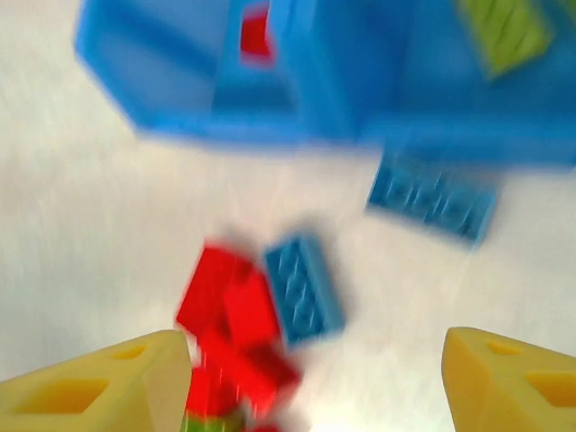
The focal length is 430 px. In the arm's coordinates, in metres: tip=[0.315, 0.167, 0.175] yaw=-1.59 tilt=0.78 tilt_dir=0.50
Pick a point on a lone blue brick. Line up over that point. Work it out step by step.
Lone blue brick: pixel (432, 199)
Going straight down, the gripper lands at: (444, 303)
Gap right in the picture ≈ 0.001 m
Gap up in the picture ≈ 0.055 m
Picture right, in the arm's axes = (cos(yaw), sin(yaw)) = (cos(-1.59), sin(-1.59)) = (-0.019, -1.000)
Picture up, in the arm's axes = (-sin(yaw), cos(yaw)) = (1.000, -0.019)
Move = gap right × picture right + gap up × picture up = 0.001 × (-0.019, -1.000) + 0.055 × (1.000, -0.019) = (0.055, -0.002) m
Target = tip + move = (0.315, 0.167) + (0.055, -0.002) = (0.370, 0.165) m
Length of the move = √(0.055² + (-0.002)²) = 0.055 m
Lined up before the move (within 0.02 m)? 0.055 ≥ 0.02, so no
